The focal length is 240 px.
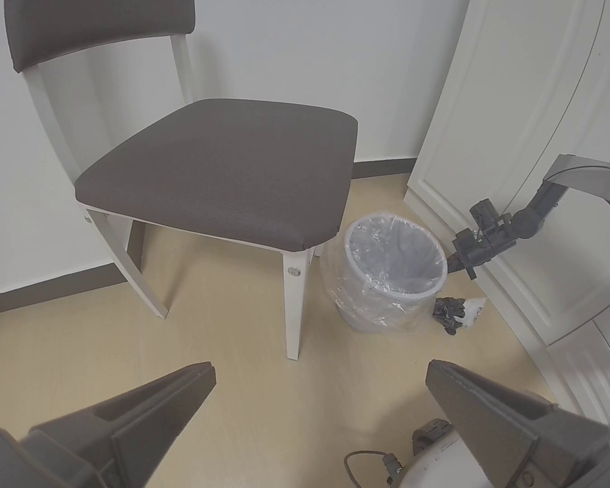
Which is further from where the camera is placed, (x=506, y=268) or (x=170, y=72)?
(x=506, y=268)

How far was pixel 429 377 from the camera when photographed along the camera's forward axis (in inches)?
3.25

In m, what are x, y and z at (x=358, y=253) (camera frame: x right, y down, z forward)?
(0.122, 0.021, 0.524)

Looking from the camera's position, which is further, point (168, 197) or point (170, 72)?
point (170, 72)

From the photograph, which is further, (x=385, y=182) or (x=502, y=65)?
(x=385, y=182)

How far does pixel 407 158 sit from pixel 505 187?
64.5 centimetres

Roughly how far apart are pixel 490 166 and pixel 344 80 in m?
0.568

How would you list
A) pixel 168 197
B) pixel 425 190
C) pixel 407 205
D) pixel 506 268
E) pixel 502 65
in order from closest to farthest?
1. pixel 168 197
2. pixel 502 65
3. pixel 506 268
4. pixel 425 190
5. pixel 407 205

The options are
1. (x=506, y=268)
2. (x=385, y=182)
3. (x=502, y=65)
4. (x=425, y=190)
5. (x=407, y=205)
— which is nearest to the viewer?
(x=502, y=65)

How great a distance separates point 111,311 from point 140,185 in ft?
1.830

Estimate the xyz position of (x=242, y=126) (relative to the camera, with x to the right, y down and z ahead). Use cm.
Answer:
(-9.9, -18.4, 34.3)

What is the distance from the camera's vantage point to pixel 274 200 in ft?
0.721

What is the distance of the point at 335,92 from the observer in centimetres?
74.9

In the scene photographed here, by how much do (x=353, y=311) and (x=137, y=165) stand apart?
43.8cm

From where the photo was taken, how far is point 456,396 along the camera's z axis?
0.061m

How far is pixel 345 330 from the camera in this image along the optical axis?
0.586 meters

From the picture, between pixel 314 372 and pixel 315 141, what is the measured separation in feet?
1.600

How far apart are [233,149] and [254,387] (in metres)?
0.486

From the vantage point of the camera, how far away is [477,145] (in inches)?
23.05

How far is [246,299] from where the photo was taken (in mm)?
629

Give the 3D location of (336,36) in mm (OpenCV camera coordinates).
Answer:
(91, -668, 599)

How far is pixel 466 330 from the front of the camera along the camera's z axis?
0.592 metres

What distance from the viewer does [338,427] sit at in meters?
0.426
